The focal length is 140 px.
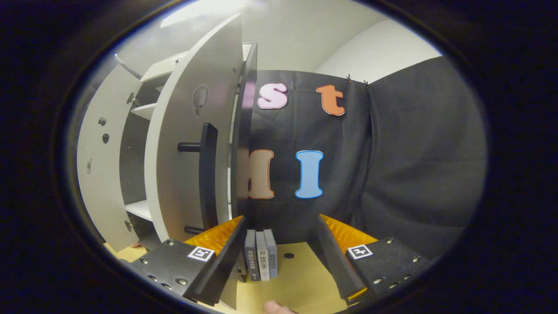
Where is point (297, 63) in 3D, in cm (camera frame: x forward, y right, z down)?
(176.5, 28.2, -178.7)

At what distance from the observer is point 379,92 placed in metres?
0.73

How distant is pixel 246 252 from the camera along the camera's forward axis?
0.37 meters

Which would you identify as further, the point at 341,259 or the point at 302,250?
the point at 302,250

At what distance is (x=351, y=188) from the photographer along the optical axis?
82.1 cm

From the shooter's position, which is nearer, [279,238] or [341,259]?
[341,259]

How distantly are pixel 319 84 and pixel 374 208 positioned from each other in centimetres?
104.6

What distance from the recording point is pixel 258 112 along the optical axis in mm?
811

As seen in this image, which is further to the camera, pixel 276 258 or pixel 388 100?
pixel 388 100

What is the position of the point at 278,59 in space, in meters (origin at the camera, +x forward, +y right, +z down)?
(1.648, -0.017, -1.794)

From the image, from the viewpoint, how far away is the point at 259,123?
0.81 metres

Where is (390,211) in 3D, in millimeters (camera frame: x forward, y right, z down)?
(584, 656, 347)

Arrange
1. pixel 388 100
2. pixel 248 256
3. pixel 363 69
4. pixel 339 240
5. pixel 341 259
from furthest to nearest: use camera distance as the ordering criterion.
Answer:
pixel 363 69
pixel 388 100
pixel 248 256
pixel 339 240
pixel 341 259

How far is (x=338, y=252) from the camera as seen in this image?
72 mm

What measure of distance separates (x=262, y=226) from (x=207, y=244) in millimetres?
818

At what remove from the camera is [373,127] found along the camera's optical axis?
0.81m

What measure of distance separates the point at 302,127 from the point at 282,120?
0.13 m

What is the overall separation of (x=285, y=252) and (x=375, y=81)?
1.53 m

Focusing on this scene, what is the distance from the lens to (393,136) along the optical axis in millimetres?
642

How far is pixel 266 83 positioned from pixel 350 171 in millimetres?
867

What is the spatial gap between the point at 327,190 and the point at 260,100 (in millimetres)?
769

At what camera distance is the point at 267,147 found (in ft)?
2.63

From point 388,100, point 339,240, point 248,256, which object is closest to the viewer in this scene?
point 339,240
